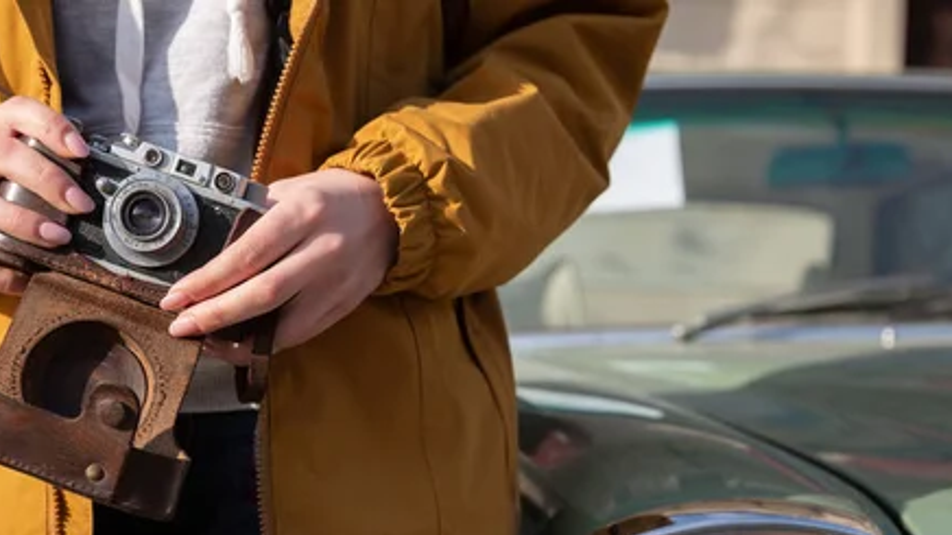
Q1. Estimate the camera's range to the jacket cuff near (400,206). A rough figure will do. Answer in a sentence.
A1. The camera is separated from the jacket cuff near (400,206) by 1.2 meters.

